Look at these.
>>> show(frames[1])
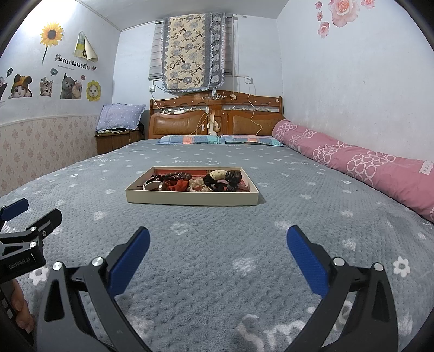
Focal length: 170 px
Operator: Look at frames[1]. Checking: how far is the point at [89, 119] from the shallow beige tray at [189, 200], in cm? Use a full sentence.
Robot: The estimated distance from the shallow beige tray at [189, 200] to the point at [89, 119] is 217 cm.
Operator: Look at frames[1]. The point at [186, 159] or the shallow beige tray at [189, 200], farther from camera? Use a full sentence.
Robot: Ranking the point at [186, 159] and the shallow beige tray at [189, 200] by depth, the farther comes out as the point at [186, 159].
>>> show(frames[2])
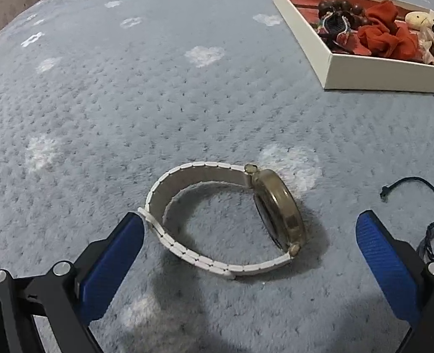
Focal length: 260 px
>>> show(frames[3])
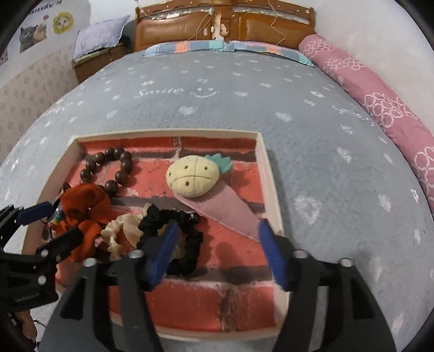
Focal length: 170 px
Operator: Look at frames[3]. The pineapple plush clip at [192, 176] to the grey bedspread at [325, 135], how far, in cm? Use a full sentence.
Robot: The pineapple plush clip at [192, 176] and the grey bedspread at [325, 135] sit about 29 cm from each other.
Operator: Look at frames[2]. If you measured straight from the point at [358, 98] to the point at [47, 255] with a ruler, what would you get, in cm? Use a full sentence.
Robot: The estimated distance from the point at [47, 255] to the point at [358, 98] is 26 cm.
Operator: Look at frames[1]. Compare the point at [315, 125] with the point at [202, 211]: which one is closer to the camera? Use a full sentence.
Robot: Comparing the point at [315, 125] and the point at [202, 211], the smaller distance from the camera belongs to the point at [202, 211].
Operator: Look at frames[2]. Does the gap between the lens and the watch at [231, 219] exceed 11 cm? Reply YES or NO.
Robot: YES.
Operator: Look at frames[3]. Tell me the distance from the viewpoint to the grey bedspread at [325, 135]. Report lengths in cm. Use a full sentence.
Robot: The grey bedspread at [325, 135] lies at roughly 29 cm from the camera.
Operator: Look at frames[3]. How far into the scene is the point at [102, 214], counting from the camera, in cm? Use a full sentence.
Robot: Measured from the camera, the point at [102, 214] is 15 cm away.
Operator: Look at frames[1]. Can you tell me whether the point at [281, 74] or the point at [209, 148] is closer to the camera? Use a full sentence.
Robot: Looking at the point at [281, 74] and the point at [209, 148], what sits nearer the lens is the point at [209, 148].
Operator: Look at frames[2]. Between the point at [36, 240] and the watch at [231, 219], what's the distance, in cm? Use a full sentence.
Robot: The actual distance between the point at [36, 240] and the watch at [231, 219] is close to 12 cm.
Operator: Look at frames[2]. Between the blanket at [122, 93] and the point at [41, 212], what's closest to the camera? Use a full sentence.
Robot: Between the blanket at [122, 93] and the point at [41, 212], the one more in the foreground is the point at [41, 212].
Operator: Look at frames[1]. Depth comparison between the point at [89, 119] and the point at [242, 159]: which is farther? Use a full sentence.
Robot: Between the point at [89, 119] and the point at [242, 159], the one lying at greater depth is the point at [89, 119].
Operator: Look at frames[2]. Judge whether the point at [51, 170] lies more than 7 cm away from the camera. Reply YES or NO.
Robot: YES.
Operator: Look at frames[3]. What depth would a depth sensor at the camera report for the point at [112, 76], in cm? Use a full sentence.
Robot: The distance from the camera to the point at [112, 76] is 63 cm.
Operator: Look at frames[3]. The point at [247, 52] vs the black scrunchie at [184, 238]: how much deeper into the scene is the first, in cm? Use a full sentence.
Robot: Along the optical axis, the point at [247, 52] is offset behind the black scrunchie at [184, 238] by 76 cm.
